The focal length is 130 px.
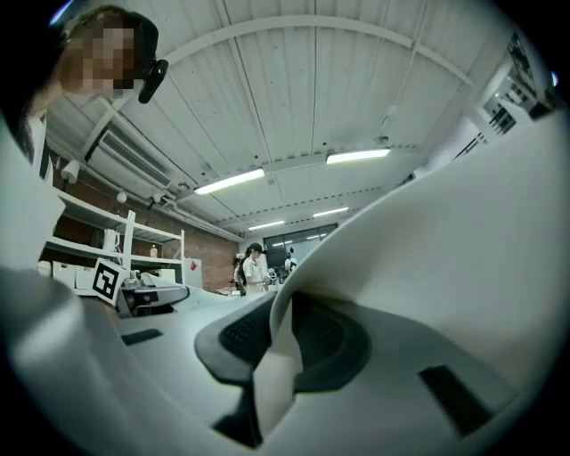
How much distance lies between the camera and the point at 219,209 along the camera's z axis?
11.602ft

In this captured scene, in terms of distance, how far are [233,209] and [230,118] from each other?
2.666 meters

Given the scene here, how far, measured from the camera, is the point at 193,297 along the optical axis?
0.678ft

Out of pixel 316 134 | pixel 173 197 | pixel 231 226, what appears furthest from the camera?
pixel 231 226

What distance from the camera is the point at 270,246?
15.956 feet

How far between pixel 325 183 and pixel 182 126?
309.2 cm

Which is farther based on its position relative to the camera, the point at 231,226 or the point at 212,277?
the point at 231,226

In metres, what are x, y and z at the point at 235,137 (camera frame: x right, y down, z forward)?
(-0.701, -1.241, 1.632)

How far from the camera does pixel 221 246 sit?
4.418 m

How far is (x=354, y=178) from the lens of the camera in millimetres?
3160

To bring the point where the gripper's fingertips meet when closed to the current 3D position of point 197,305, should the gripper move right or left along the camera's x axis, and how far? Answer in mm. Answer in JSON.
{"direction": "left", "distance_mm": 148}

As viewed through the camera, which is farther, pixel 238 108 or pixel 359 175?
pixel 359 175

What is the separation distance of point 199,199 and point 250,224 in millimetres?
2019

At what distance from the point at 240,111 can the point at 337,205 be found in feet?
12.462

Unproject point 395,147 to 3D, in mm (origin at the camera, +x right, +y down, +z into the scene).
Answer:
(2346, -1658, 2123)

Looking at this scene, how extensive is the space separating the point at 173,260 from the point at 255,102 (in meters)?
2.524

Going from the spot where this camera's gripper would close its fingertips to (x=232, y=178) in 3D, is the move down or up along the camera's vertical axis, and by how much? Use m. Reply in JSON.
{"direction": "up", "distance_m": 0.759}

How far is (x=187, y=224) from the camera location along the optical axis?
304.7cm

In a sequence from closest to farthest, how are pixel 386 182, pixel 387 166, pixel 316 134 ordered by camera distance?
pixel 316 134 < pixel 387 166 < pixel 386 182

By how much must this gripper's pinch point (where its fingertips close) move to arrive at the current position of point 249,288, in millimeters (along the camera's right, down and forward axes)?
(-490, 827, 1642)

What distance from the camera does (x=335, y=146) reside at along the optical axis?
2.086 metres

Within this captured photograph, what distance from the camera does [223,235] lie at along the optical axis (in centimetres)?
437.4

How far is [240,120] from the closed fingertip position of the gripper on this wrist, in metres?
1.983

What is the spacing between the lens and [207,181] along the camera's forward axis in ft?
7.718

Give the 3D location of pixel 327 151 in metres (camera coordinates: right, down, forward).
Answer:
(0.763, -1.337, 2.197)

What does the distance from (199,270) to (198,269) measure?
0.031 meters

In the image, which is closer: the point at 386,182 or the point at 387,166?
the point at 387,166
